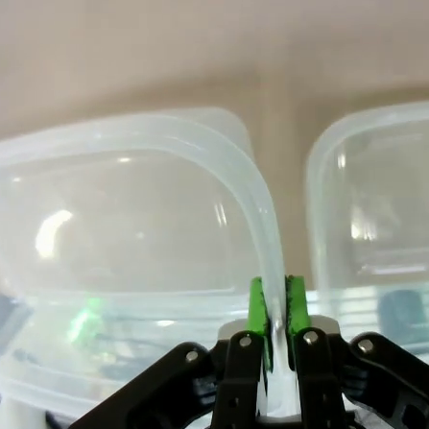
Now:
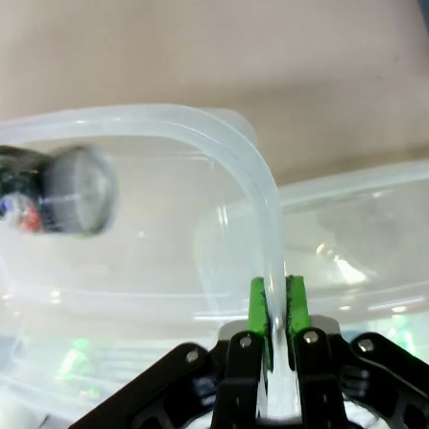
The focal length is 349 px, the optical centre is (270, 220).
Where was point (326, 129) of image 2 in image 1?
out of view
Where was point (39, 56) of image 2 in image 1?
out of view
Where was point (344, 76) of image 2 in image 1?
out of view
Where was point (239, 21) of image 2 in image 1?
out of view
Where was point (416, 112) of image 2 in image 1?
out of view
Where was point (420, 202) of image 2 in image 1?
out of view
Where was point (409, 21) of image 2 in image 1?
out of view
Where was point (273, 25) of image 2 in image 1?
out of view
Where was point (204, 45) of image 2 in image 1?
out of view
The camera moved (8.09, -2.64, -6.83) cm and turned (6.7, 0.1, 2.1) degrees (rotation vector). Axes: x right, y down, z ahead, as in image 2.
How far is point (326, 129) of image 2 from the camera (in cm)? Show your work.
In image 1: out of view, so can't triangulate
Estimated depth ~ 32.1 cm
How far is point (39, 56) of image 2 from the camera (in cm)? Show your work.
In image 1: out of view, so can't triangulate
Estimated depth ~ 30.6 cm
